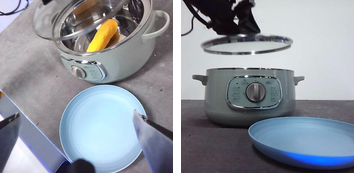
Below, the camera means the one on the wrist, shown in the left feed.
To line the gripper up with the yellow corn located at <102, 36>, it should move 6.3cm right and 4.1cm up.
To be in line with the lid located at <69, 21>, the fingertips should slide 2.6cm left.
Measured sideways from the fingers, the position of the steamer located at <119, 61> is 8.8cm right.
